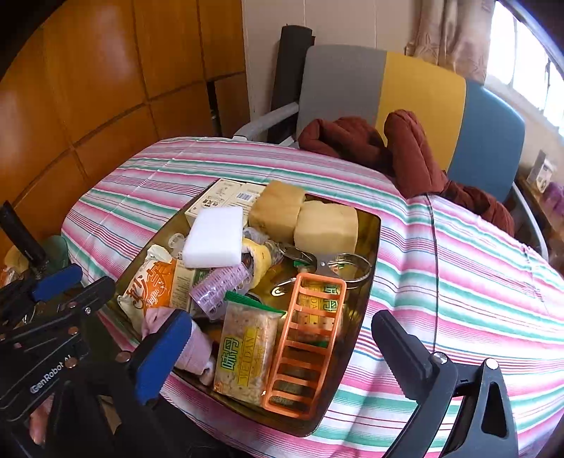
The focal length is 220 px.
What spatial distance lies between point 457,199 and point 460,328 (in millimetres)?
382

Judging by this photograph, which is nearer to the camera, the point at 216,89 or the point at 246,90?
the point at 216,89

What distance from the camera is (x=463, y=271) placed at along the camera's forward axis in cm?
26.9

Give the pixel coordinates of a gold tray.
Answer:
(372, 257)

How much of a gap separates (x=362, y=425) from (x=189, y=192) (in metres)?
0.494

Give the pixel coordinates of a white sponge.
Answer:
(214, 236)

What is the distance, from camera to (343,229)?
252 millimetres

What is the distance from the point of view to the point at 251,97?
3.827 ft

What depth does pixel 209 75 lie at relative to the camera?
81.0 cm

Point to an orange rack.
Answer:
[310,338]

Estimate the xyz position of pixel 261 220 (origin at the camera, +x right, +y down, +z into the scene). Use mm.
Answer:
(-24, -33, 265)

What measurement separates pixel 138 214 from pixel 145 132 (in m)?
0.544

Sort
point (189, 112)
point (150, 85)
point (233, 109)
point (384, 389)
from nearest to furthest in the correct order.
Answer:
1. point (384, 389)
2. point (150, 85)
3. point (189, 112)
4. point (233, 109)

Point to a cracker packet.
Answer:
[247,349]

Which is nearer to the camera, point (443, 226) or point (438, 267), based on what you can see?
point (438, 267)

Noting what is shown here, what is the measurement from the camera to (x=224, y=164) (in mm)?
495

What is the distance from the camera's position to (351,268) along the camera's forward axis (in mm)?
254

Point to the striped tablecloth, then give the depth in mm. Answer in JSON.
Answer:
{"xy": [458, 282], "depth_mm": 257}

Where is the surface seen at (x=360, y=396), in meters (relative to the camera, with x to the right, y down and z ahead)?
(0.086, 0.161, 0.182)

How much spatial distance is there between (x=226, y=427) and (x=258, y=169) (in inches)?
18.73

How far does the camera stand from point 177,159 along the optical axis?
0.545 m

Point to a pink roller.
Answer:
[222,285]

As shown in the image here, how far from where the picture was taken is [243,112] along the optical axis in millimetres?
1178
